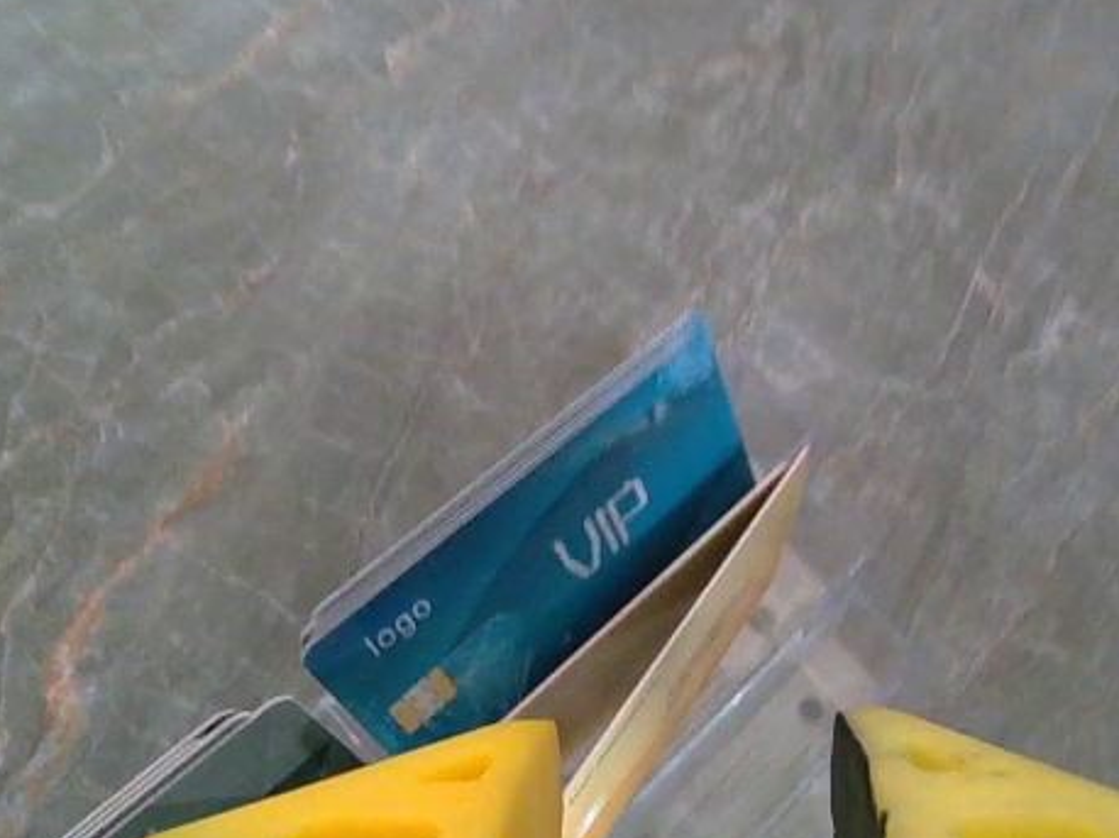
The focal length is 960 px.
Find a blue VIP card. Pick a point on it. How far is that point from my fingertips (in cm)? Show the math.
Where the fingertips would meet: pixel (691, 761), depth ≈ 9.4 cm
Blue VIP card: pixel (428, 646), depth ≈ 16.0 cm
Forward = object depth - fingertip depth = 16.0 - 9.4 = 6.6 cm
Right of the fingertips ≈ -4.3 cm
Down from the fingertips ≈ 0.5 cm
Total distance = sqrt(forward^2 + right^2 + down^2) = sqrt(6.6^2 + (-4.3)^2 + 0.5^2) = 7.9 cm
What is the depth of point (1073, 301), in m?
0.33
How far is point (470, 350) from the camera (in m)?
0.29
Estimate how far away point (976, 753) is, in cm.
8.0
